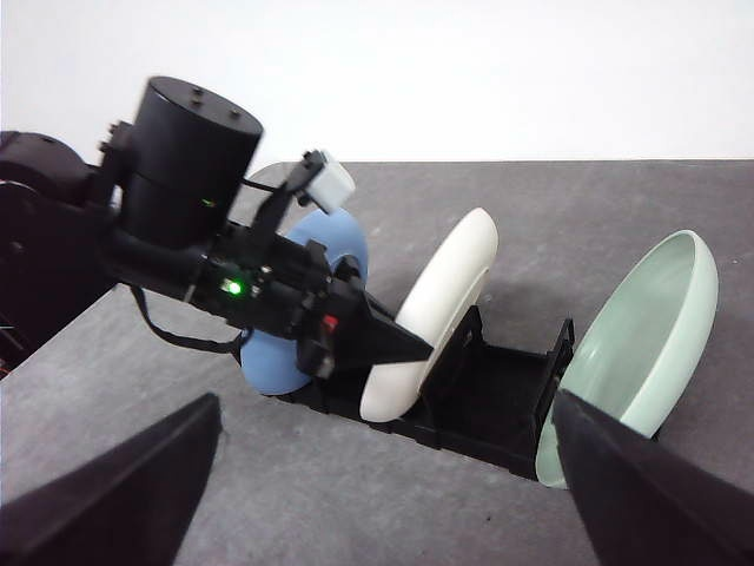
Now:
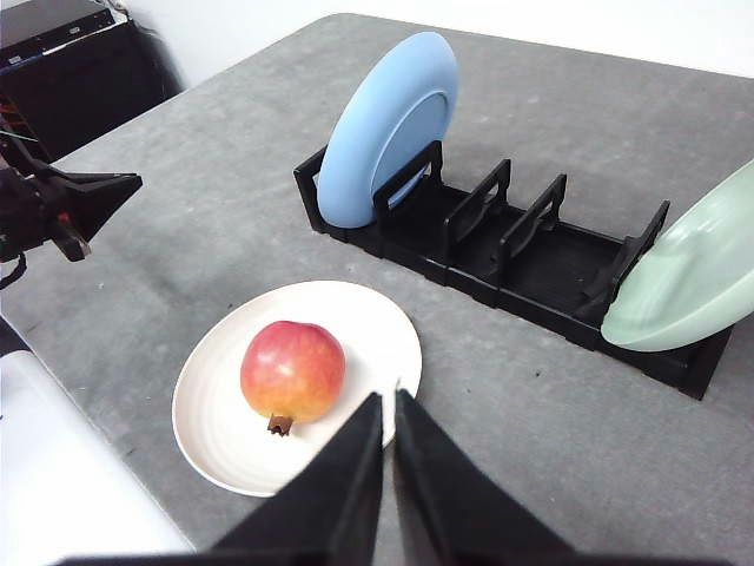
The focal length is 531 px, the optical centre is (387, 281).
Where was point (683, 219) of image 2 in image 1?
[591, 332]
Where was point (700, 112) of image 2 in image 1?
[602, 203]
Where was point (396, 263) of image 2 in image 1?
[341, 416]
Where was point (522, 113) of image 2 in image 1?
[443, 234]
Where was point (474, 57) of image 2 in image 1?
[395, 185]
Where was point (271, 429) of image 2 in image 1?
out of view
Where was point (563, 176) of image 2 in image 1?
[475, 307]
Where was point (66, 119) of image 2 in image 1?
[39, 302]
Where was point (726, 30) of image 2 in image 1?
[608, 123]
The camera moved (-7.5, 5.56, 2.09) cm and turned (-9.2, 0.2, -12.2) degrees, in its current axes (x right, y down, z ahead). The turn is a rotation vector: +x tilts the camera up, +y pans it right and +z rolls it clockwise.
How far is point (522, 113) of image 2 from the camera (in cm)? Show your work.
Match in image 1: (443, 234)
Lens distortion: small
With the camera's turn undone = (443, 234) rotated by (9.2, -0.2, 12.2) degrees = (461, 160)
Shift in x = 461 - 522 = -61 px
Pixels from centre = 461 - 387 = 74 px
Depth = (focal length * move right - pixels from centre * move ahead) / shift = (531 * (-7.5) - 74 * 2.09) / (-61) = (-3982.5 - 154.66) / (-61) = -4137.16 / (-61) = 67.8 cm
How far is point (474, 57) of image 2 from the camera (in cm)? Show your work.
Match in image 1: (395, 185)
Lens distortion: small
With the camera's turn undone = (395, 185) rotated by (9.2, -0.2, 12.2) degrees = (424, 98)
Shift in x = 424 - 474 = -50 px
Pixels from centre = 424 - 387 = 37 px
Depth = (focal length * move right - pixels from centre * move ahead) / shift = (531 * (-7.5) - 37 * 2.09) / (-50) = (-3982.5 - 77.33) / (-50) = -4059.83 / (-50) = 81.2 cm
